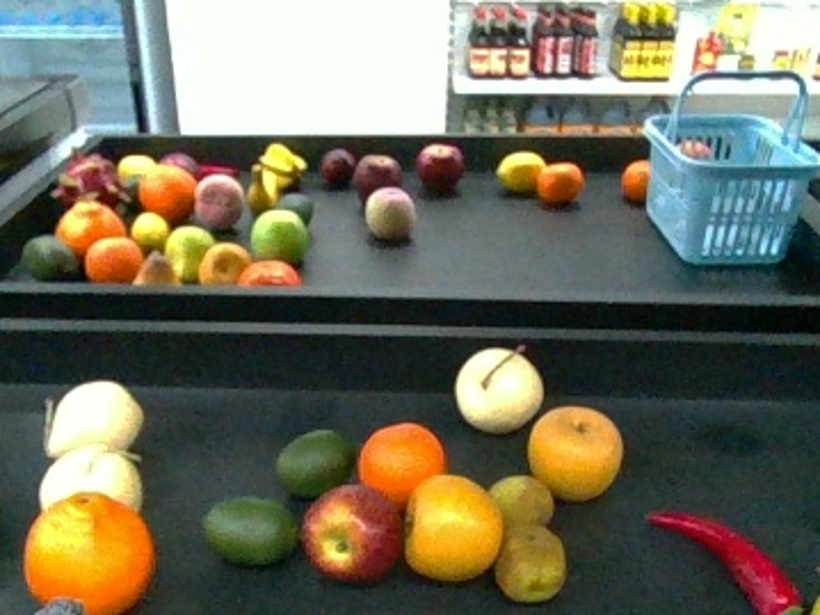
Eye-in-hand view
Query: To bring the red chili at 732,561 toward the red apple, should the gripper drag it rightward in the image?
Result: No.
Query: If the arm picks up objects in order from the left of the image to the right, which does it grab first, the red chili at 732,561 or the red apple?
Result: The red apple.
